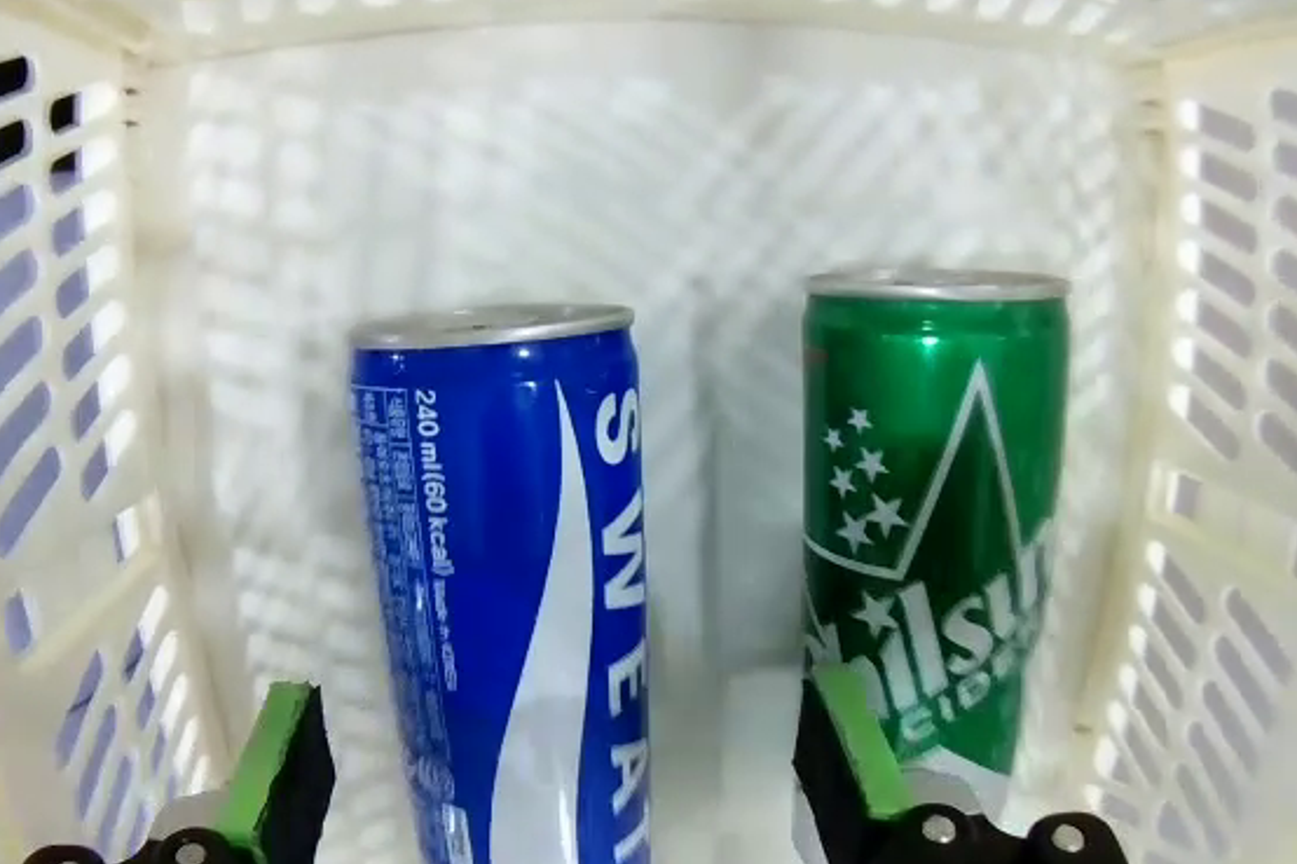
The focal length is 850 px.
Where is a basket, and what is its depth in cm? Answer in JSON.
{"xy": [52, 354], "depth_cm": 13.0}
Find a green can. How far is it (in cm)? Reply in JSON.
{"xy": [930, 518], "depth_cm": 13.7}
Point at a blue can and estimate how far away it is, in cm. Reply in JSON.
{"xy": [509, 635], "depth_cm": 14.0}
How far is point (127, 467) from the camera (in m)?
0.160
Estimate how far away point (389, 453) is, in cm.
13.9
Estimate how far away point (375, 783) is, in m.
0.203
